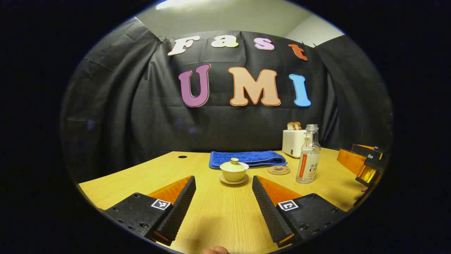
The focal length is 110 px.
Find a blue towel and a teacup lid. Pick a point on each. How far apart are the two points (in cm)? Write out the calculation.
Blue towel: pixel (268, 158), depth ≈ 42.0 cm
Teacup lid: pixel (230, 166), depth ≈ 29.2 cm
Offset across the image ≈ 16.2 cm
Depth offset = 42.0 − 29.2 = 12.8 cm
Total distance = √(offset across the image² + depth offset²) = √(16.2² + 12.8²) = 20.6 cm
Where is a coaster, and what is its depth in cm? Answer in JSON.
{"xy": [277, 169], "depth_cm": 36.4}
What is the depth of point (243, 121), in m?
0.687
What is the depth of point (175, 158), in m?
0.540
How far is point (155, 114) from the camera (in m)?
0.673
